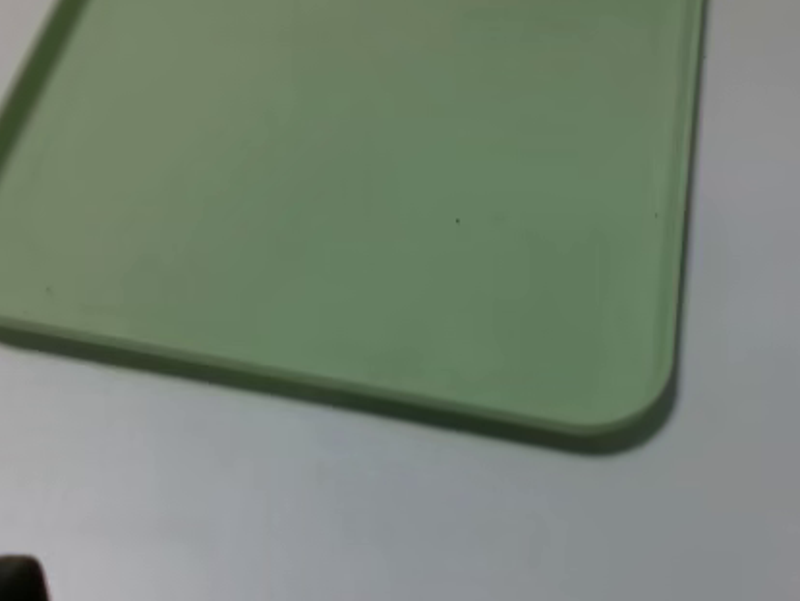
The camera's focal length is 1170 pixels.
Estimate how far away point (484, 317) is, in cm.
41.5
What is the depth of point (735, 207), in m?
0.455
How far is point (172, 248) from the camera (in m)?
0.424
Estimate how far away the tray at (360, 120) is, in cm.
44.8
